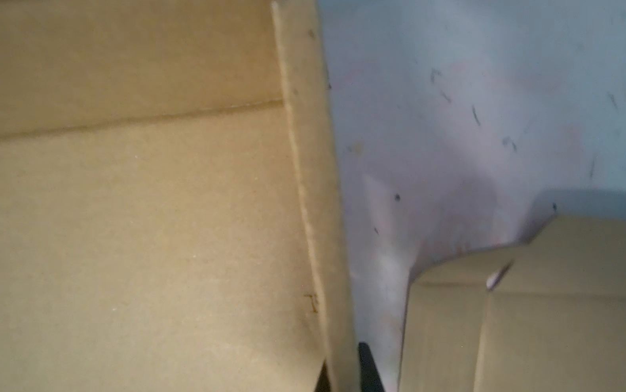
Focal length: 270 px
Is the paper box at (124, 223) at less than 20 cm from the camera?
(A) Yes
(B) No
(A) Yes

Could you estimate how far pixel (222, 333) is from the camera?
(A) 12.4 cm
(B) 53.1 cm
(C) 25.7 cm
(A) 12.4 cm

Depth estimate for pixel (560, 3), please.
(A) 13.4 cm
(B) 6.5 cm
(A) 13.4 cm

Give the depth of pixel (476, 205) relative to the camera.
(A) 13.9 cm
(B) 6.3 cm
(C) 9.4 cm
(D) 20.6 cm
(A) 13.9 cm

What's the range from the camera to pixel (344, 376)?
(A) 5.9 cm
(B) 2.9 cm
(C) 1.4 cm
(A) 5.9 cm

How far back from the lens is pixel (434, 119)?
(A) 9.5 cm
(B) 13.7 cm
(C) 6.6 cm
(D) 4.5 cm
(B) 13.7 cm

Checking: how far is pixel (424, 62) from my camera right now?
(A) 3.1 cm
(B) 13.6 cm
(C) 1.5 cm
(D) 6.5 cm
(B) 13.6 cm

